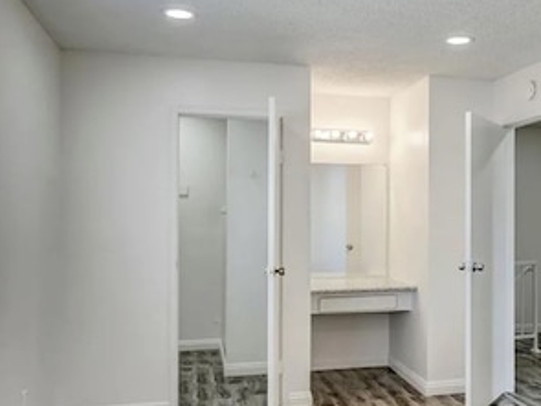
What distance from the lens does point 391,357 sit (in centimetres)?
528

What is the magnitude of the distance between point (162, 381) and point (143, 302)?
1.80 ft

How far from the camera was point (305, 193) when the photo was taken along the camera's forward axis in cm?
435

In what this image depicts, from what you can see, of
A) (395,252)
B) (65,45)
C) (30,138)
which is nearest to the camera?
(30,138)

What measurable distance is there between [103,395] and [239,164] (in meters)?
2.17

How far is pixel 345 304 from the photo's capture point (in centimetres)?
478

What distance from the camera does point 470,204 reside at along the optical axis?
3954mm

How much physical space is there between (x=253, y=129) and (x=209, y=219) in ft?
4.32

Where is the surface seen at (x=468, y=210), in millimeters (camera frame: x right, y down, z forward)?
(1344, 50, 3946)

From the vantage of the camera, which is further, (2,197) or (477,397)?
(477,397)

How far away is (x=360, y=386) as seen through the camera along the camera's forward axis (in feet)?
15.6

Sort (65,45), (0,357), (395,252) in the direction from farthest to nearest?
(395,252) > (65,45) > (0,357)

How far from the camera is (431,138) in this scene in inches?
178

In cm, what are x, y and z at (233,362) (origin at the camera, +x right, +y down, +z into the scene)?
(-30, 139, 527)

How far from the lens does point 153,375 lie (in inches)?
163

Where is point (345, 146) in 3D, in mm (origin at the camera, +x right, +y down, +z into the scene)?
(682, -500, 5338)

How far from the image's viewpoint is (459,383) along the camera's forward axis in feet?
14.7

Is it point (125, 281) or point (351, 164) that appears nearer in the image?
point (125, 281)

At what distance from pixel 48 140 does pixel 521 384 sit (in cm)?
391

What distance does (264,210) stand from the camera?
527cm

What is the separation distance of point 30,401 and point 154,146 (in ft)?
5.66

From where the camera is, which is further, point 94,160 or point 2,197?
point 94,160

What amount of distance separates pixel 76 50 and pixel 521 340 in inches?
203
